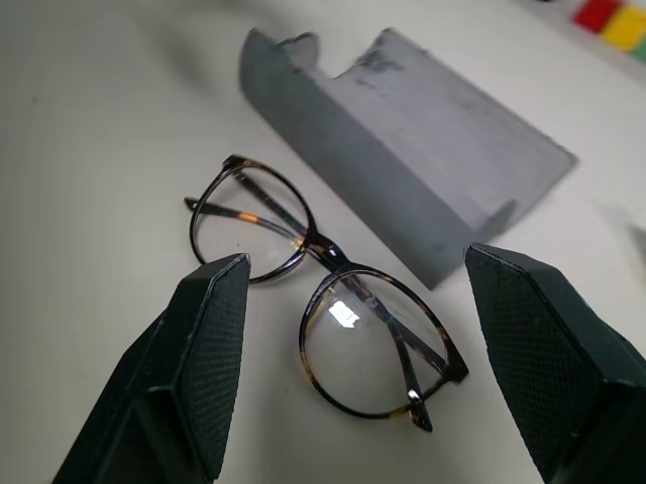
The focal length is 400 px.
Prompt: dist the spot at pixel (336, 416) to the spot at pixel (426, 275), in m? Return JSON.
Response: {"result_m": 0.070}

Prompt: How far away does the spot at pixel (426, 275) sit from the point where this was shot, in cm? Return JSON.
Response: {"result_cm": 17.2}

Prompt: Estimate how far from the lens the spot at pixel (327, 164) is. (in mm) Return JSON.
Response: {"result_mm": 191}

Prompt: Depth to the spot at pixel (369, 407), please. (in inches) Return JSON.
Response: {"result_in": 5.6}

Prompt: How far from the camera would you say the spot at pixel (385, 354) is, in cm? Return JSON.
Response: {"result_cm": 15.6}

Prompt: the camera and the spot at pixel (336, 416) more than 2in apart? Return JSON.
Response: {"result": true}

